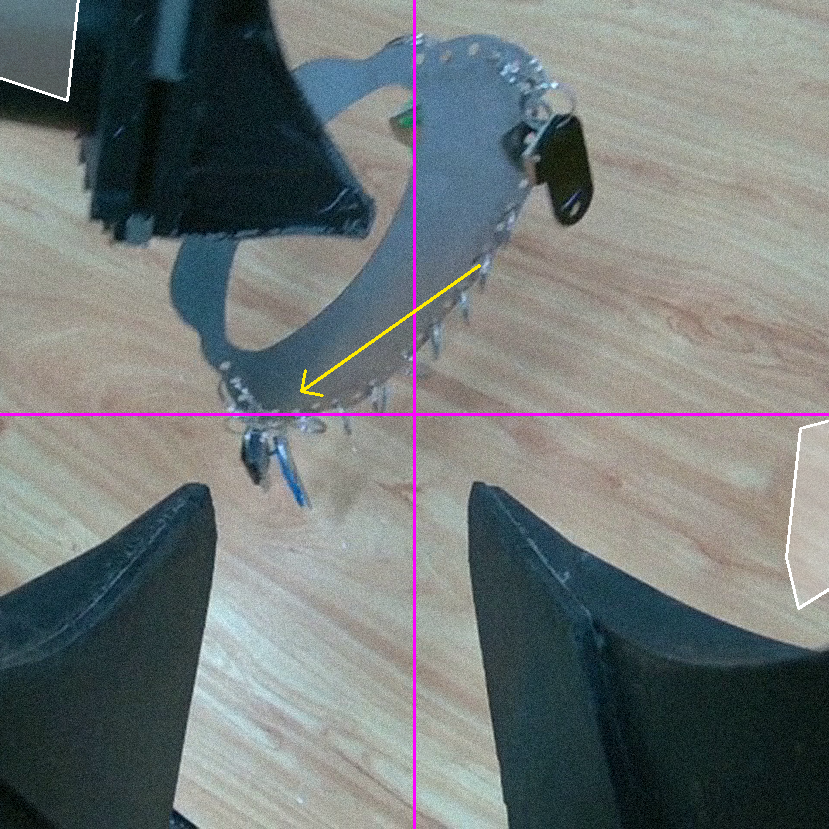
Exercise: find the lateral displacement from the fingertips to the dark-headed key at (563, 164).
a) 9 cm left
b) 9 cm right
b
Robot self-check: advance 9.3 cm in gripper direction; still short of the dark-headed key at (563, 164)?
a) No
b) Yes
b
